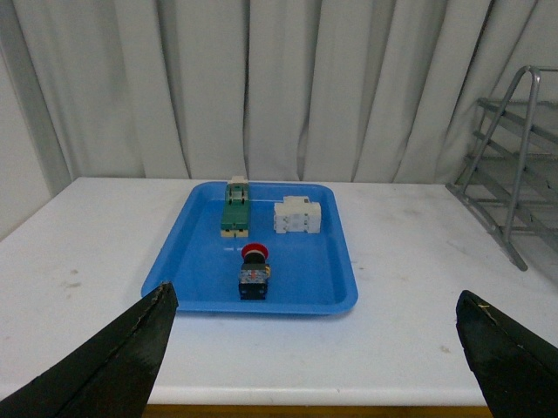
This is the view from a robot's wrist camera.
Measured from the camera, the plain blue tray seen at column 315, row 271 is 0.51 m away.
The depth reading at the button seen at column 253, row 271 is 0.45 m.
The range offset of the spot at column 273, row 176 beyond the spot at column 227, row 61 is 0.14 m.
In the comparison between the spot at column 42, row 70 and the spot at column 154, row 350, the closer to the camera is the spot at column 154, row 350.
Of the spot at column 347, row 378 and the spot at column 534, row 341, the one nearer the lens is the spot at column 534, row 341.
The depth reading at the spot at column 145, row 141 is 0.71 m.
